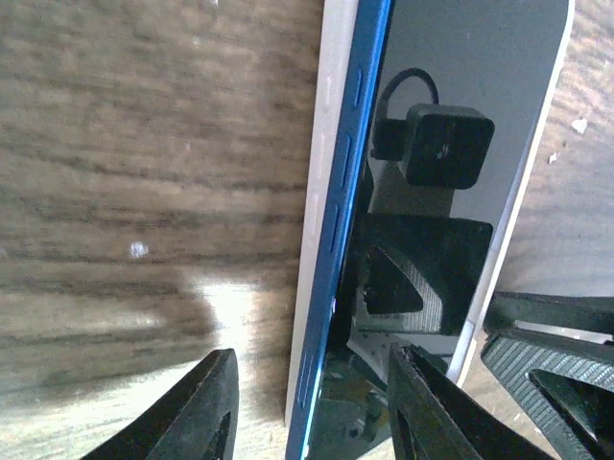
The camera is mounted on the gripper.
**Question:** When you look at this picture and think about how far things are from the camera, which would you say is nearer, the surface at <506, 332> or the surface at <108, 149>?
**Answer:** the surface at <108, 149>

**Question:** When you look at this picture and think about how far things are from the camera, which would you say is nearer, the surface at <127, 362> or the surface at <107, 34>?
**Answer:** the surface at <107, 34>

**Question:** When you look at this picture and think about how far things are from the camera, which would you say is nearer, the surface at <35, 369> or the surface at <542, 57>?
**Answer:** the surface at <35, 369>

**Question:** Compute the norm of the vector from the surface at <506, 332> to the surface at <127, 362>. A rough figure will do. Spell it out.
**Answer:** one hundred twenty-four millimetres

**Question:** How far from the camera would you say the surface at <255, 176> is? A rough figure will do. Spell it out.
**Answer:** eighty-nine millimetres

